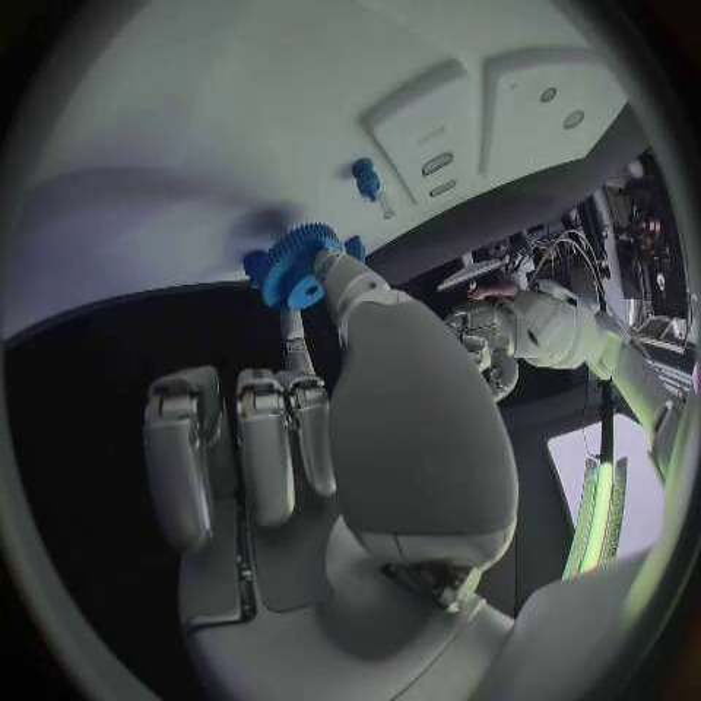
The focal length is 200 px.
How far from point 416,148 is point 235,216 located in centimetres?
11.2

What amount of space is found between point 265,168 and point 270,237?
6.4 centimetres

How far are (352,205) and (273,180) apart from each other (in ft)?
0.233

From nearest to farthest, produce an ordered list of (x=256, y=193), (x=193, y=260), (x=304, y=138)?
(x=304, y=138) → (x=256, y=193) → (x=193, y=260)

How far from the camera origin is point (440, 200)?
15.6 cm

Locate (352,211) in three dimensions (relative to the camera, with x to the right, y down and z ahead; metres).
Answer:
(0.005, -0.093, 0.148)

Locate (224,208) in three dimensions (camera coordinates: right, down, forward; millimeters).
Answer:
(-68, -64, 86)

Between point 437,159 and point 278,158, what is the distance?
0.099m

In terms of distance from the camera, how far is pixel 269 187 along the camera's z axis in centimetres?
9.0

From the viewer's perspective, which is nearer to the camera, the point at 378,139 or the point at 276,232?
the point at 378,139

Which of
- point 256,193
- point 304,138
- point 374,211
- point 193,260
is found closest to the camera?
point 304,138

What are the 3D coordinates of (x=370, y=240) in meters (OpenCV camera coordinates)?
(0.029, -0.105, 0.219)

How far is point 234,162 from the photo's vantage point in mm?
64

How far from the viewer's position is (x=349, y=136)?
77 millimetres

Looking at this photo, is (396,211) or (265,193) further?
(396,211)

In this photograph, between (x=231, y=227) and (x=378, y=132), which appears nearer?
(x=378, y=132)

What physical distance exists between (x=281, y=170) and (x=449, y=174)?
0.397 ft

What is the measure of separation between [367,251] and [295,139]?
192 mm

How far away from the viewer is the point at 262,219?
114mm

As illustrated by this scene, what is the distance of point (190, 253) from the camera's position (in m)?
0.104

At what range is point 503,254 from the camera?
111.9 centimetres

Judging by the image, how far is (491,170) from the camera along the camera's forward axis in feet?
0.381

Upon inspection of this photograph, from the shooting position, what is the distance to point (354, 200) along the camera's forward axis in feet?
0.443
